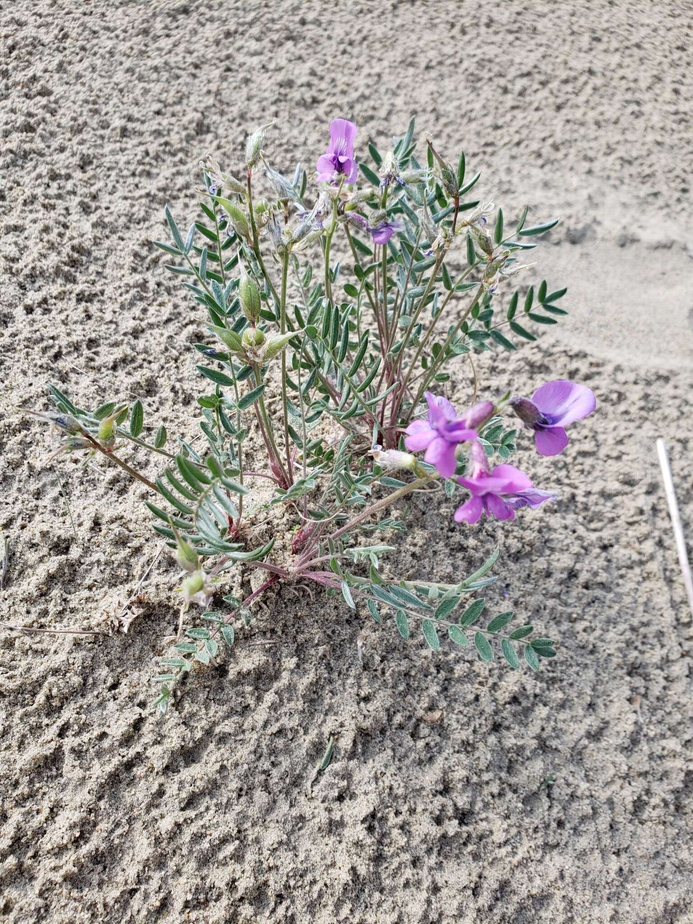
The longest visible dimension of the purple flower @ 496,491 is 2.1 cm.
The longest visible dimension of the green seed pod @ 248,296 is 1.4 cm.
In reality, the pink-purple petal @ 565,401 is 1.1 cm wide.
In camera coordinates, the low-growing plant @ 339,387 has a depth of 30.7 cm.
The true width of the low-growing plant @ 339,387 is 15.5 cm.
